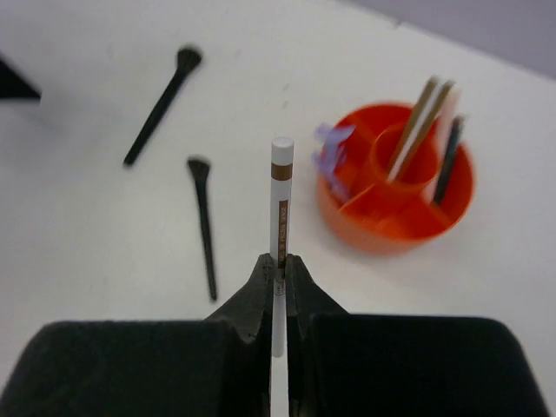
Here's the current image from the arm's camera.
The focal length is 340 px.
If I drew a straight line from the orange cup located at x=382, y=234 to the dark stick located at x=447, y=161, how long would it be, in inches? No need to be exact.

Around 4 in.

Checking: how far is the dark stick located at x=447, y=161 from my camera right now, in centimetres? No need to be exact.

33 cm from the camera.

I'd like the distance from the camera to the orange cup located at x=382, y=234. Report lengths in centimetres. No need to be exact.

The depth is 30 cm.

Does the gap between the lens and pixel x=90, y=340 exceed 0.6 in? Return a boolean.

true

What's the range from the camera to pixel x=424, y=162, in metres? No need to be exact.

Pixel x=424, y=162 sits about 0.31 m away.

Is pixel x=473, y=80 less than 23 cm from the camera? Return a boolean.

false

